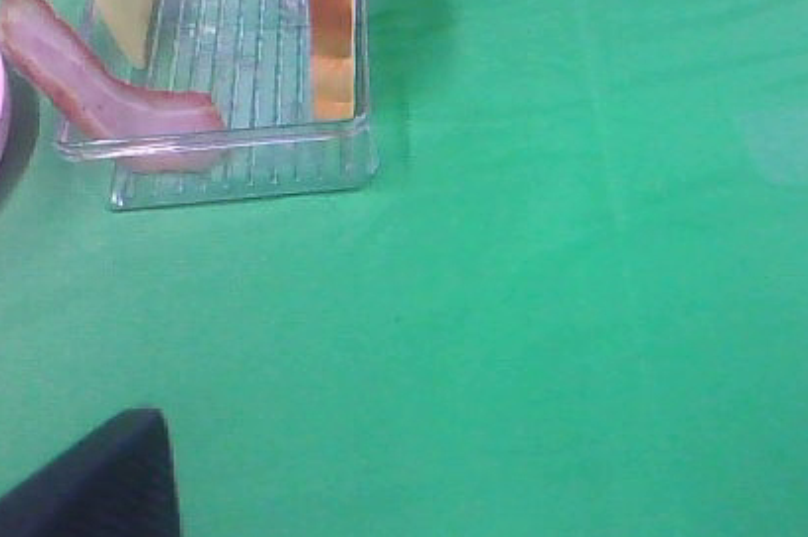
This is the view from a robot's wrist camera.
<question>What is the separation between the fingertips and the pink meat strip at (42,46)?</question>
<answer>36.4 cm</answer>
